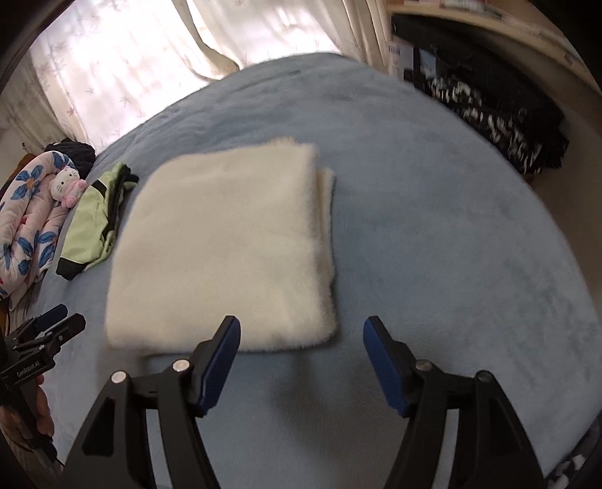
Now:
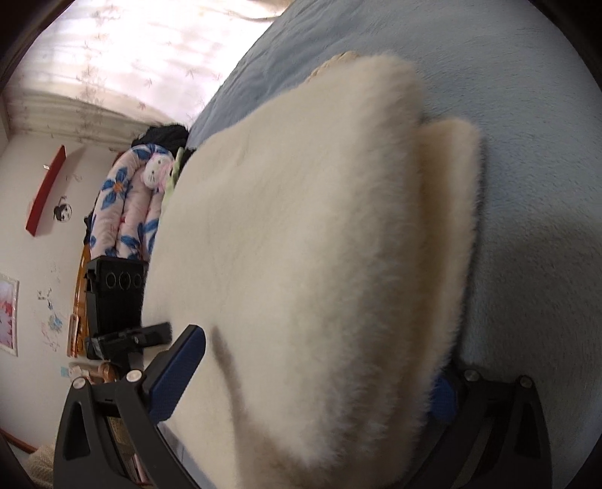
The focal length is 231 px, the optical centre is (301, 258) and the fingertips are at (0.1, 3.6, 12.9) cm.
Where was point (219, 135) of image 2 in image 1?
[193, 157]
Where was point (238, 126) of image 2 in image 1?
[214, 157]
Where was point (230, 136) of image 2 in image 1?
[207, 160]
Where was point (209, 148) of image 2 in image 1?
[186, 163]
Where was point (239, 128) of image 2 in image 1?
[216, 158]
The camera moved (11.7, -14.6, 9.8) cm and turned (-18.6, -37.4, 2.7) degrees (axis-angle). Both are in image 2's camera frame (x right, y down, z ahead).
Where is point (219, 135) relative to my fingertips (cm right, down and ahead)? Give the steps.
Match in image 1: (193, 157)
Lens distortion: too large to triangulate
Depth ~ 19.0 cm
Right of the camera ~ -8.0 cm
Down from the camera ~ -11.9 cm
From the fingertips = (right, down, depth) - fingertips = (-8.0, -11.9, 19.0) - (0.1, 3.6, 12.9) = (-8.1, -15.5, 6.1) cm
Would closing now pinch that exact spot? no
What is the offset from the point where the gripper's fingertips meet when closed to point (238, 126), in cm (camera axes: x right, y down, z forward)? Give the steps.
Match in image 1: (214, 157)
Lens distortion: too large to triangulate
Depth ~ 16.0 cm
Right of the camera ~ -5.2 cm
Down from the camera ~ -10.7 cm
From the fingertips = (right, down, depth) - fingertips = (-5.2, -10.7, 16.0) - (0.1, 3.6, 12.9) = (-5.3, -14.3, 3.1) cm
Would closing now pinch that exact spot? no
